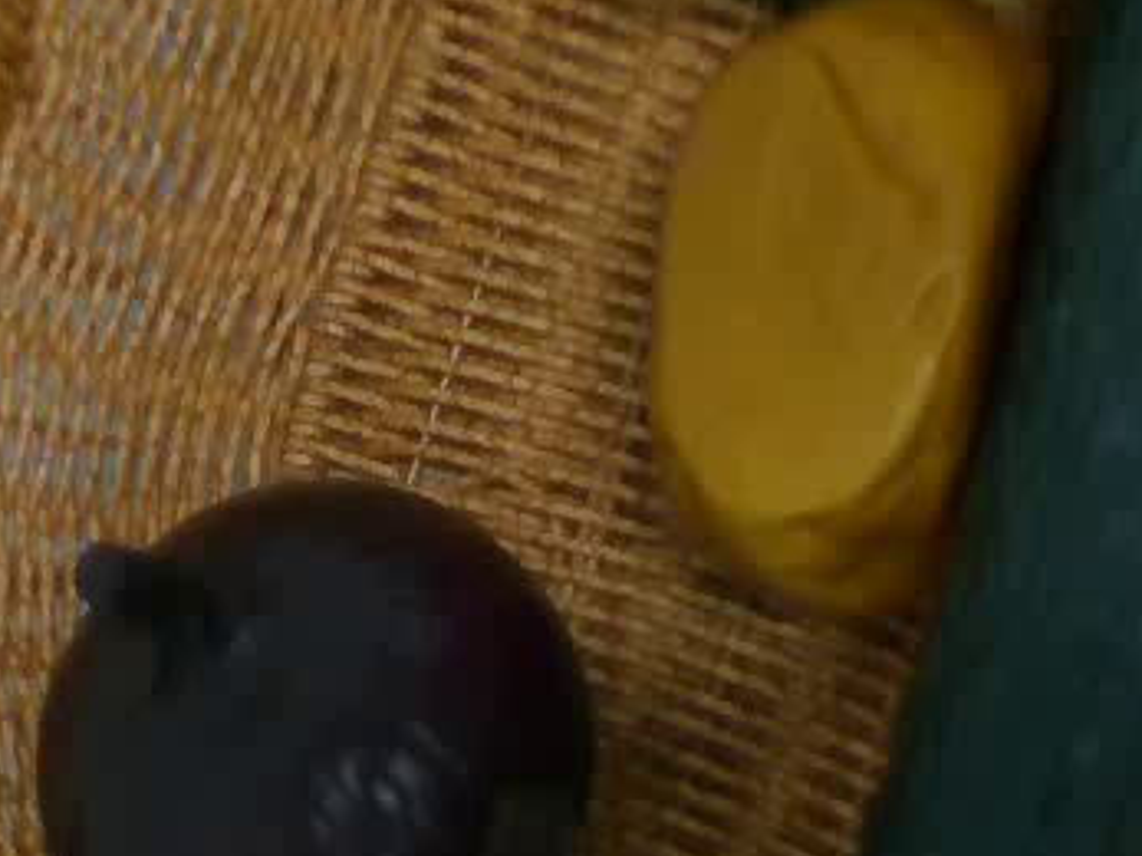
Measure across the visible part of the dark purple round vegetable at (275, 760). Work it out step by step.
Physical size ≈ 7.7 cm
Edges: (41, 796), (587, 714)
Apparent size = √((587 − 41)² + (796 − 714)²) = 552 px
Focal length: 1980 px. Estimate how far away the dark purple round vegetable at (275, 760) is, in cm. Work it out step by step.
Distance = focal length × physical size ÷ apparent size = 1980 × 7.7 ÷ 552 = 27.6 cm
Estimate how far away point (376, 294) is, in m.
0.342
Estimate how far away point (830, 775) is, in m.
0.312
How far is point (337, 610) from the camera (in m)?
0.273
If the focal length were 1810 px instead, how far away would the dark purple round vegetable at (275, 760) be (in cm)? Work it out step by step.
Distance = focal length × physical size ÷ apparent size = 1810 × 7.7 ÷ 552 = 25.2 cm
